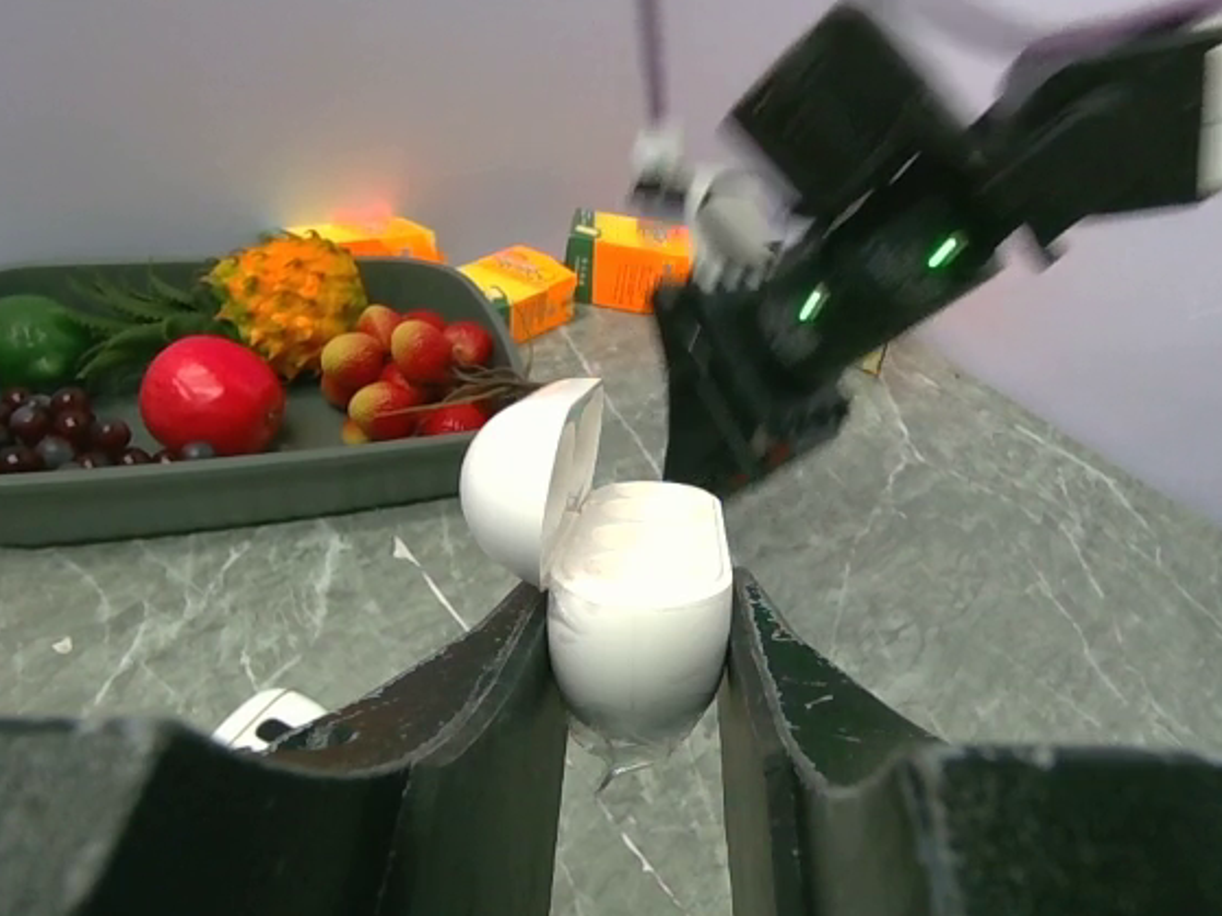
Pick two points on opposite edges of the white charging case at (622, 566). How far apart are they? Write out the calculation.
Real size ≈ 4.7 cm
Opposite edges: (529, 397), (702, 712)
Apparent size = √((702 − 529)² + (712 − 397)²) = 359 px
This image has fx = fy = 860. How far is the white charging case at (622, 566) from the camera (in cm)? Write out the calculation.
Distance = focal length × real size ÷ apparent size = 860 × 4.7 ÷ 359 = 11.3 cm
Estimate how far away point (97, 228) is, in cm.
62.8
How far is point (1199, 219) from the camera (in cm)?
71.6
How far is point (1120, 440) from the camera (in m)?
0.82
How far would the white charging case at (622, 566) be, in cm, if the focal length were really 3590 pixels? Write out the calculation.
Distance = focal length × real size ÷ apparent size = 3590 × 4.7 ÷ 359 = 47.0 cm
